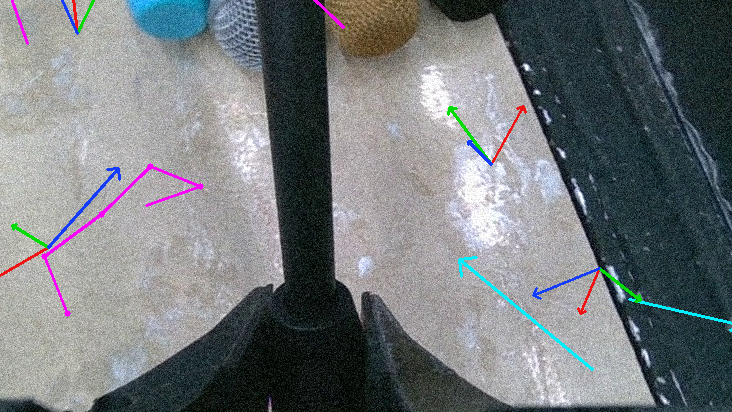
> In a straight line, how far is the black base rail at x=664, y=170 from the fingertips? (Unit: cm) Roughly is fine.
Approx. 20cm.
